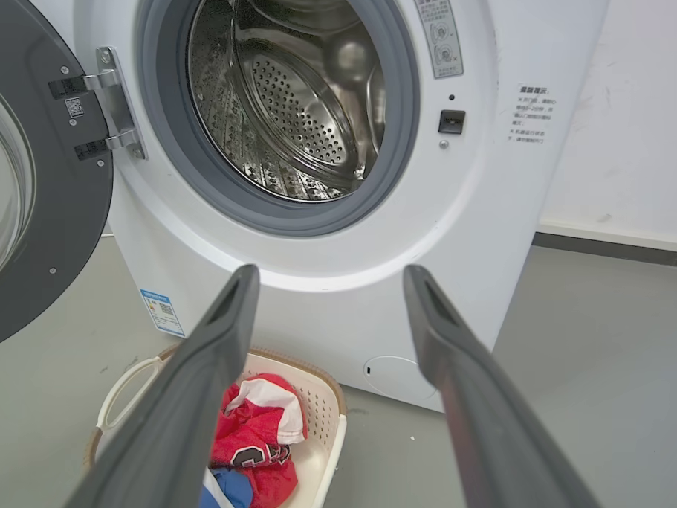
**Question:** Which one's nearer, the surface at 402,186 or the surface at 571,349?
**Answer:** That would be the surface at 402,186.

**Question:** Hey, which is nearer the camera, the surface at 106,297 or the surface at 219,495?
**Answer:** Pretty sure it's the surface at 219,495.

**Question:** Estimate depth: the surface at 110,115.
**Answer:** Roughly 45.3 centimeters.

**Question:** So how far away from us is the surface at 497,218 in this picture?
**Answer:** Its depth is about 37.7 centimeters.

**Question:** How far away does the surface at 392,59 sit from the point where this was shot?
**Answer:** I'd estimate 33.9 centimeters.

